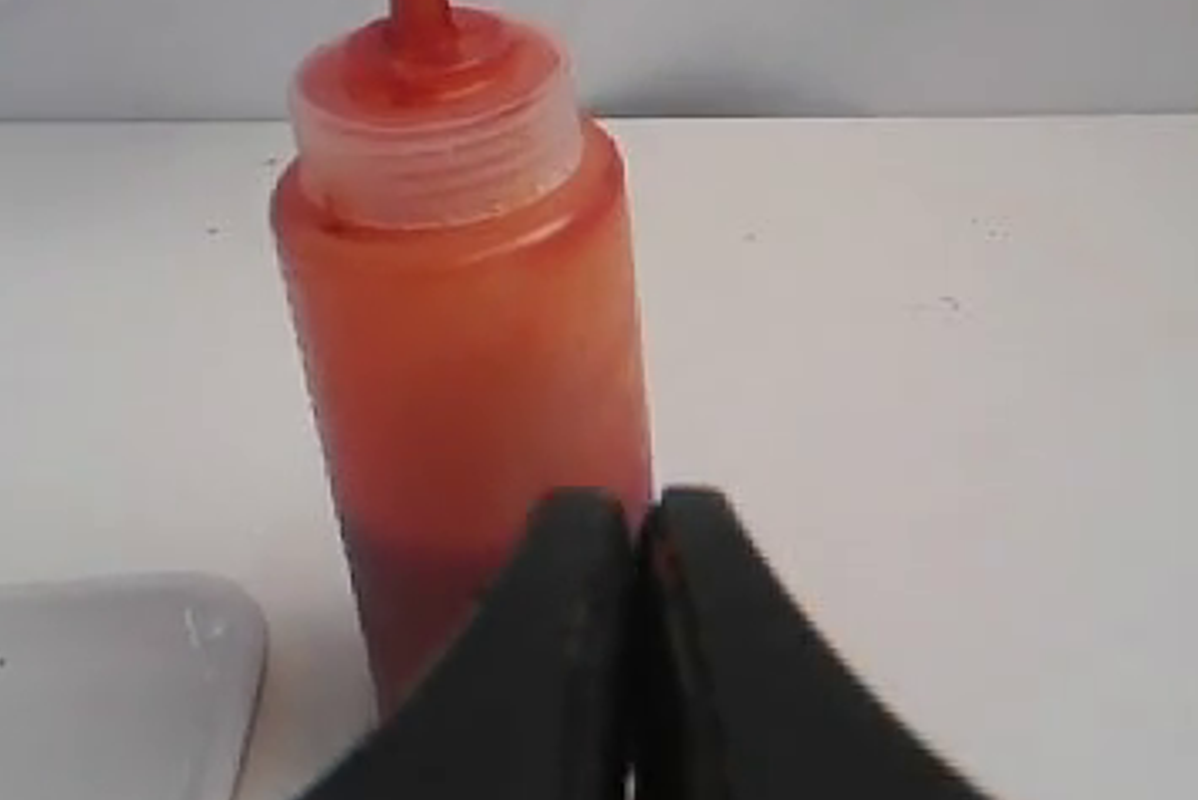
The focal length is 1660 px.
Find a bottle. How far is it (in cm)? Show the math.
Location: (464, 349)
Edges: (290, 316), (633, 240)
Span in pixels = sqrt((633 - 290)^2 + (316 - 240)^2) = 351 px
Physical span: about 7.3 cm
Depth = focal length * physical span / span in pixels = 1660 * 7.3 / 351 = 34.5 cm
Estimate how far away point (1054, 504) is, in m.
0.488
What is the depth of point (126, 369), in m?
0.585
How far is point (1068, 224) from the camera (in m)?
0.634
